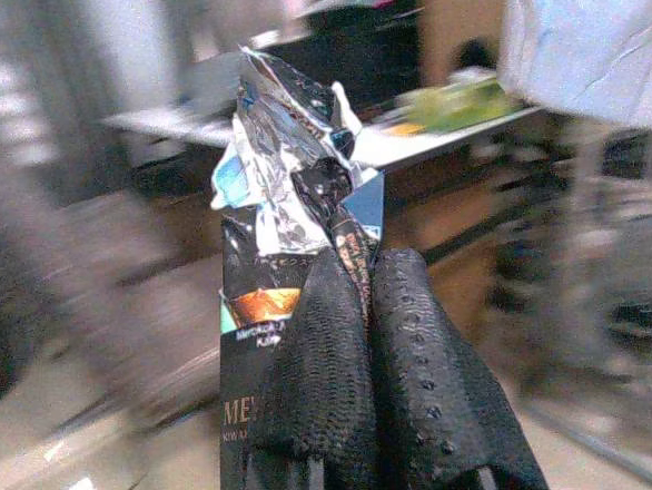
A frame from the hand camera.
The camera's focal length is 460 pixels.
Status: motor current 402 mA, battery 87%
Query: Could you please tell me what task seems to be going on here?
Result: Picking up or moving packaging
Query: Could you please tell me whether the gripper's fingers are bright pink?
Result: No, the fingers are black.
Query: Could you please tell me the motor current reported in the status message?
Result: 402 mA
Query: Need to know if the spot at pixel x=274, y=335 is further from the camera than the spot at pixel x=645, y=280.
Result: no
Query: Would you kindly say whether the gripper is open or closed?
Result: The gripper appears to be closed.
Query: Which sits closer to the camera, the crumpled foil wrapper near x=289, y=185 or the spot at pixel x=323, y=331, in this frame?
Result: In this photo, of the crumpled foil wrapper near x=289, y=185 and the spot at pixel x=323, y=331, the one closer to the camera is the spot at pixel x=323, y=331.
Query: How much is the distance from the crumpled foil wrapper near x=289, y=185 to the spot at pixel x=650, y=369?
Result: The distance from the crumpled foil wrapper near x=289, y=185 to the spot at pixel x=650, y=369 is 103.2 cm.
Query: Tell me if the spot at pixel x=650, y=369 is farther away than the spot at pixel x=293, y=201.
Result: yes
